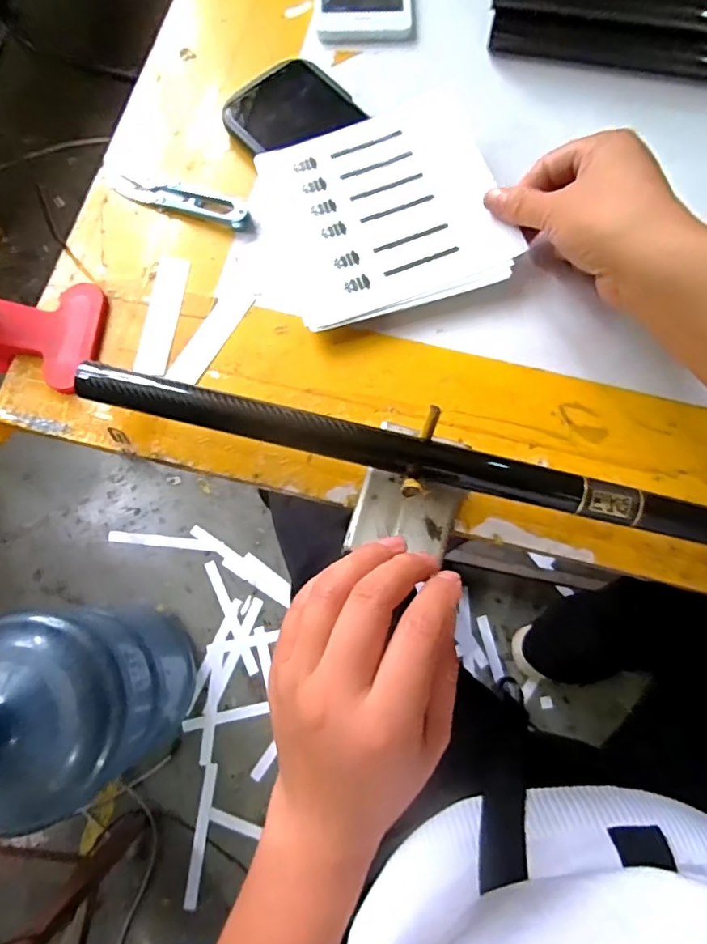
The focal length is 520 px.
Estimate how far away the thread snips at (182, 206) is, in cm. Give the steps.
Edges: (111, 181), (251, 220)
Real size ≈ 10.1 cm
Size in pixels = √((251 - 111)² + (220 - 181)²) = 145 px
Depth = focal length × real size / size in pixels = 520 × 10.1 / 145 = 36.2 cm
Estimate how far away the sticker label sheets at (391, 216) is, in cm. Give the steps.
Edges: (267, 253), (494, 178)
Real size ≈ 15.7 cm
Size in pixels = √((494 - 267)² + (253 - 178)²) = 239 px
Depth = focal length × real size / size in pixels = 520 × 15.7 / 239 = 34.2 cm
